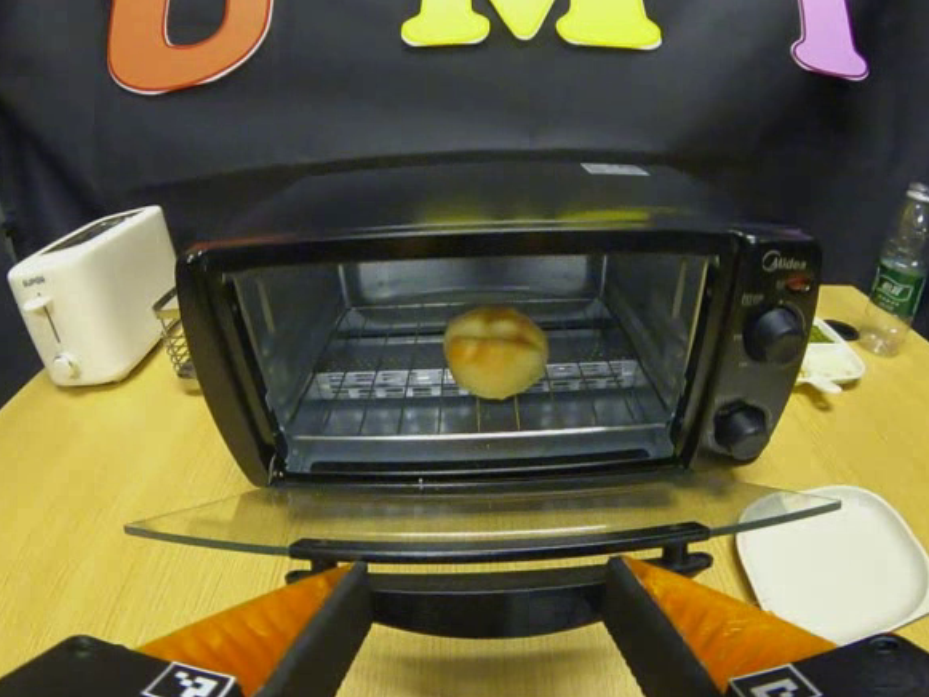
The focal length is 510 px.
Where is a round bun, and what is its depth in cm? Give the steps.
Location: (496, 350)
Endpoints: (451, 372), (541, 331)
Size in pixels = sqrt((541 - 451)^2 + (372 - 331)^2) = 99 px
Actual size: about 6.0 cm
Depth = focal length * actual size / size in pixels = 510 * 6.0 / 99 = 30.9 cm
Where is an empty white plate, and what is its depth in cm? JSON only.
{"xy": [840, 558], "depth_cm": 23.7}
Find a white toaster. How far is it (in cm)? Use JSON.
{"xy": [96, 294], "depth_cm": 37.0}
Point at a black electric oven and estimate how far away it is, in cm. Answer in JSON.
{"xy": [773, 318], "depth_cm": 22.5}
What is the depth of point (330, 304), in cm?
39.4
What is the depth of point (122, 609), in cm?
20.5
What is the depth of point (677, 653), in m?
0.087
